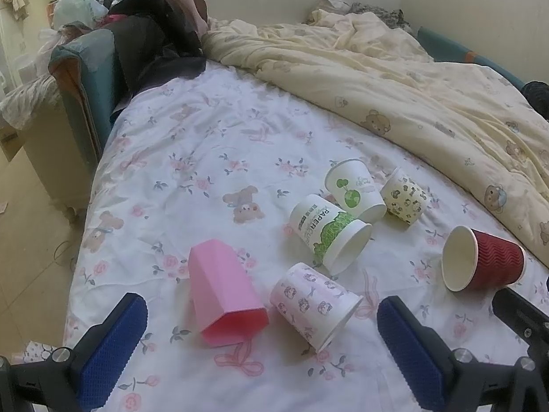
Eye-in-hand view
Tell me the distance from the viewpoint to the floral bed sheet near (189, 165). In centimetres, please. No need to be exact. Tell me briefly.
The depth is 42cm.

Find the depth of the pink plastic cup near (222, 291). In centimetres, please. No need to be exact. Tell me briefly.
About 23cm from the camera.

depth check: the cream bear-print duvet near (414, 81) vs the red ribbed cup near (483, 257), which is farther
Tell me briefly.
The cream bear-print duvet is farther.

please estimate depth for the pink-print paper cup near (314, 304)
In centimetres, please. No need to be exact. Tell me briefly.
It's 23cm away.

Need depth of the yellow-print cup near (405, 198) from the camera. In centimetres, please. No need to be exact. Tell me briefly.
Its depth is about 35cm.

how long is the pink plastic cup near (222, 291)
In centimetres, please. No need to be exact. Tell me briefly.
It measures roughly 11cm.

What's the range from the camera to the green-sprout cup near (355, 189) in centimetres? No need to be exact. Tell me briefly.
Roughly 35cm from the viewpoint.

